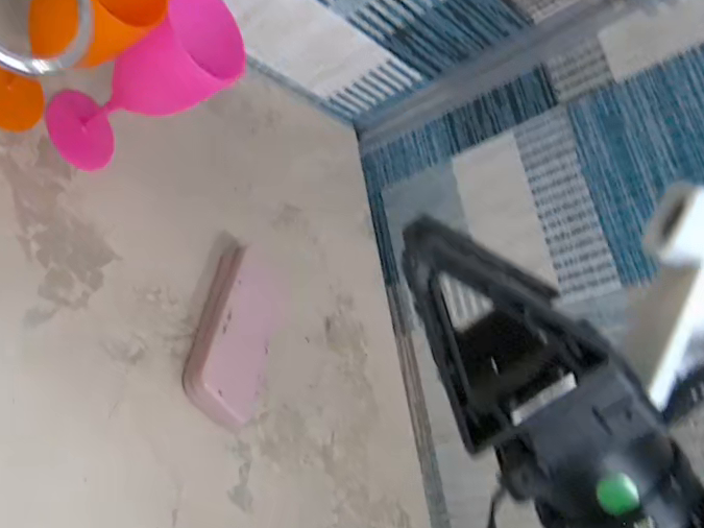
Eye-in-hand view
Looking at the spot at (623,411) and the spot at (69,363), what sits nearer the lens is the spot at (623,411).
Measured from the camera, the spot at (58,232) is 53.5 centimeters away.
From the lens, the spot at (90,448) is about 50.9 centimeters away.
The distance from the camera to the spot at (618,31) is 90.8 centimeters.
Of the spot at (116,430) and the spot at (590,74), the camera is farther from the spot at (590,74).
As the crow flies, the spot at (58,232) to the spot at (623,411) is 41.1 centimeters.
